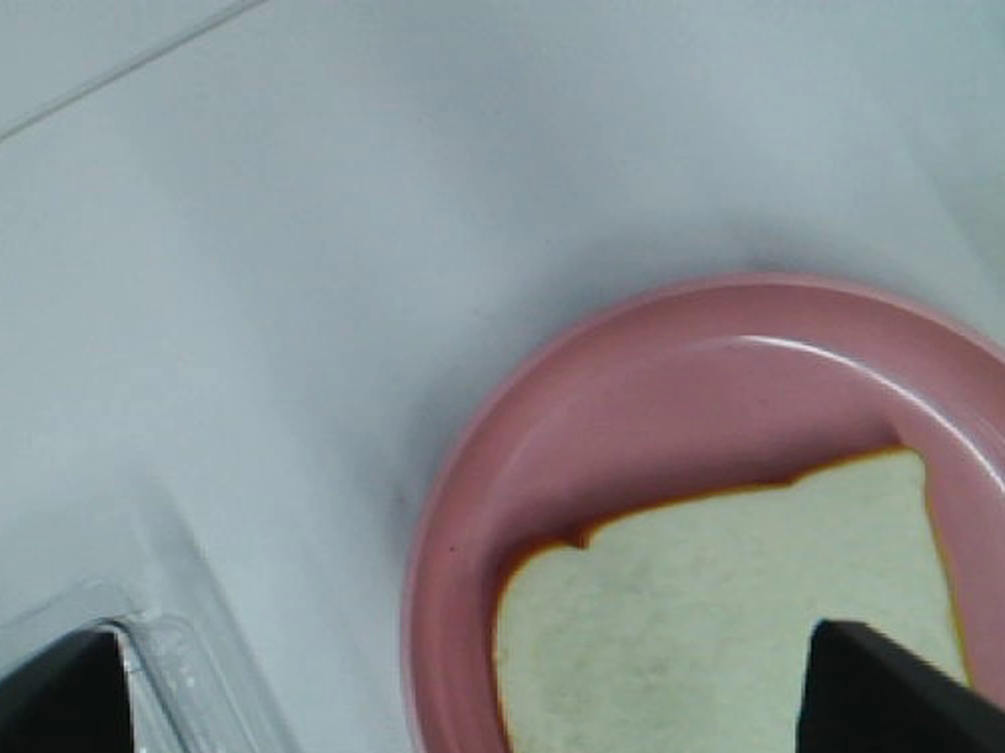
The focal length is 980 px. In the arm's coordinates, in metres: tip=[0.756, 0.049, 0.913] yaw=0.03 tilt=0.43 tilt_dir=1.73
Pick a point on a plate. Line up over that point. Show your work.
Plate: at (734, 380)
Where the gripper would land: (484, 579)
Gap right in the image: about 0.075 m
Gap up in the image: about 0.062 m
Image right, in the arm's axes = (cos(yaw), sin(yaw)) = (cos(0.03), sin(0.03)) = (1.000, 0.030)
Image up, in the arm's axes = (-sin(yaw), cos(yaw)) = (-0.030, 1.000)
Move = gap right * image right + gap up * image up = 0.075 * (1.000, 0.030) + 0.062 * (-0.030, 1.000) = (0.073, 0.064) m
Goal = tip + move = (0.756, 0.049) + (0.073, 0.064) = (0.829, 0.113) m
Distance to move = sqrt(0.073^2 + 0.064^2) = 0.097 m
Lined up to begin with (within 0.02 m)? 0.097 >= 0.02, so no
